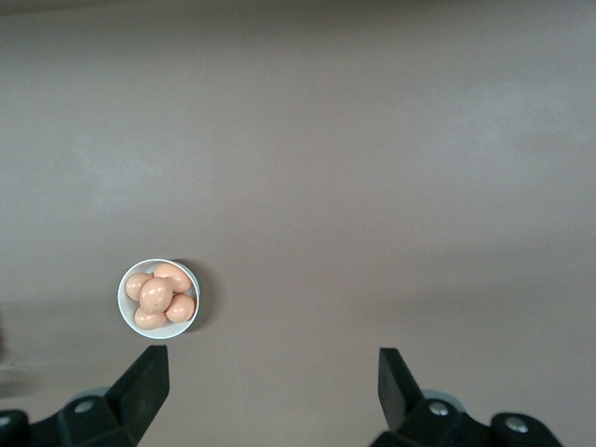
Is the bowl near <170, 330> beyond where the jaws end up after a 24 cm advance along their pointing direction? Yep
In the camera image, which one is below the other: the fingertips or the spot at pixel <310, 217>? The fingertips
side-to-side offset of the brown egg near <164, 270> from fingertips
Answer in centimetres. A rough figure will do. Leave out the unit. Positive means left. +18
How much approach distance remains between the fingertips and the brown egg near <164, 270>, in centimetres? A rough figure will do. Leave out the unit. 36
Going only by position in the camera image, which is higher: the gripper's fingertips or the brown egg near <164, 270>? The brown egg near <164, 270>
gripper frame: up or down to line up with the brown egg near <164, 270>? down
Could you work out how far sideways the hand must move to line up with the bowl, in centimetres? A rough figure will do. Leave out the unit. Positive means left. +18
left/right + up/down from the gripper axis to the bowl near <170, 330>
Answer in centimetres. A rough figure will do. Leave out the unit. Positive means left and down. +18, +14
